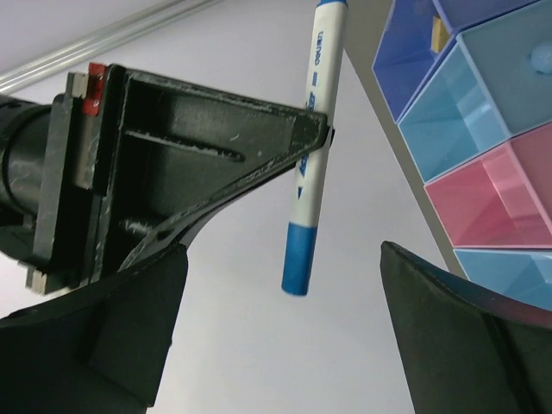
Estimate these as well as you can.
From where the picture was taken, point 172,115 is about 6 inches away.
Point 512,178 lies at roughly 13 inches from the camera.
distance from point 512,178 to point 110,398 is roughly 15 inches
Point 64,89 is at a depth of 28 inches.
Looking through the camera, point 241,21 is about 28 inches away.
